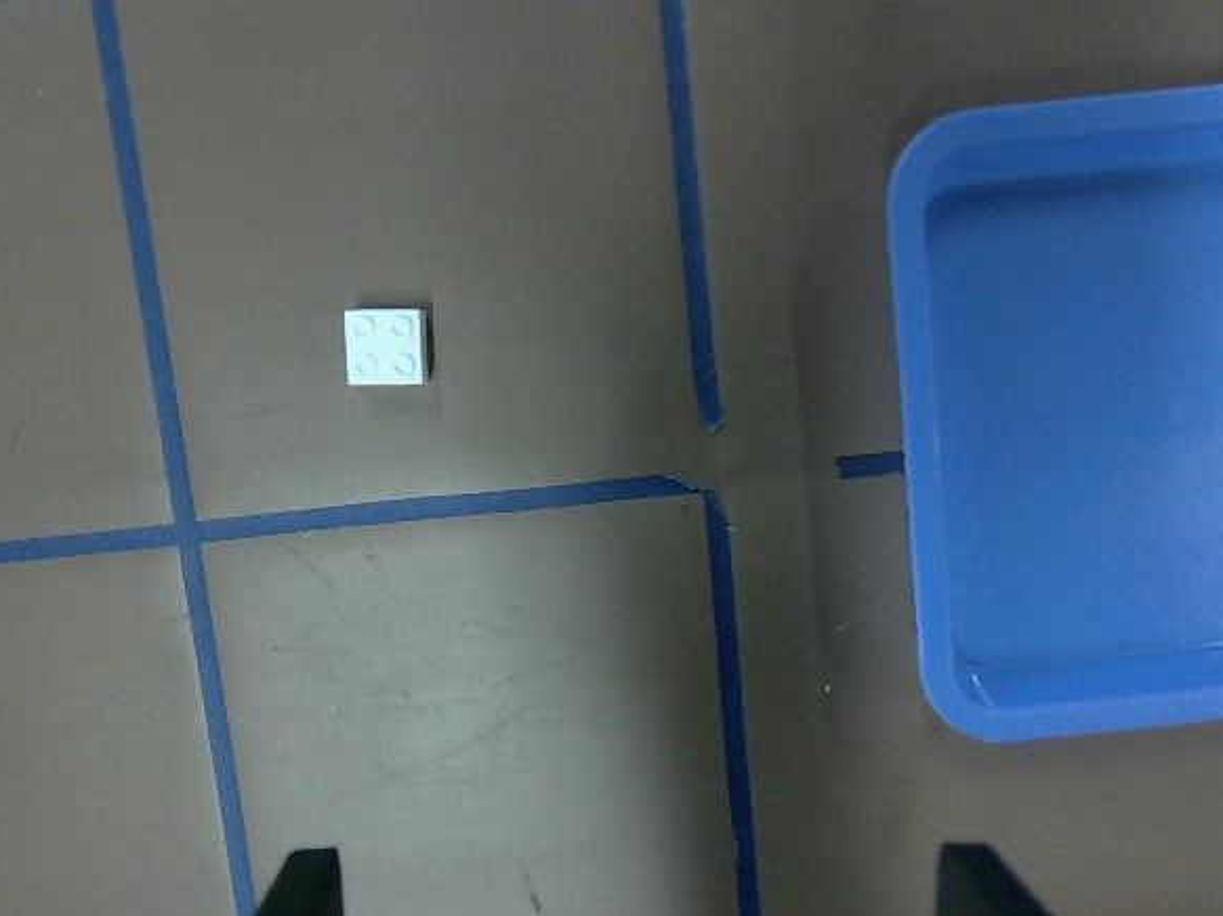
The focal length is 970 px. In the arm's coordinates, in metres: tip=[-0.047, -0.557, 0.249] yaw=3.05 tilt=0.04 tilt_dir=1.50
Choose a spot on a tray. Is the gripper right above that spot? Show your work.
Tray: pixel (1068, 402)
Where the gripper would land: (593, 528)
Error right in the image ≈ 0.223 m
Error up in the image ≈ 0.060 m
Image right, in the arm's axes = (cos(yaw), sin(yaw)) = (cos(3.05), sin(3.05)) = (-0.996, 0.091)
Image up, in the arm's axes = (-sin(yaw), cos(yaw)) = (-0.091, -0.996)
Move = error right × image right + error up × image up = 0.223 × (-0.996, 0.091) + 0.060 × (-0.091, -0.996) = (-0.228, -0.039) m
Goal = tip + move = (-0.047, -0.557) + (-0.228, -0.039) = (-0.275, -0.596) m
Length of the move = √((-0.228)² + (-0.039)²) = 0.231 m
Lined up (within 0.02 m)? 0.231 ≥ 0.02, so no
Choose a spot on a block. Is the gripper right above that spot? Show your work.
Block: pixel (389, 347)
Where the gripper would land: (593, 528)
Error right in the image ≈ -0.096 m
Error up in the image ≈ 0.088 m
Image right, in the arm's axes = (cos(yaw), sin(yaw)) = (cos(3.05), sin(3.05)) = (-0.996, 0.091)
Image up, in the arm's axes = (-sin(yaw), cos(yaw)) = (-0.091, -0.996)
Move = error right × image right + error up × image up = -0.096 × (-0.996, 0.091) + 0.088 × (-0.091, -0.996) = (0.088, -0.096) m
Goal = tip + move = (-0.047, -0.557) + (0.088, -0.096) = (0.041, -0.653) m
Length of the move = √(0.088² + (-0.096)²) = 0.130 m
Lined up (within 0.02 m)? 0.130 ≥ 0.02, so no
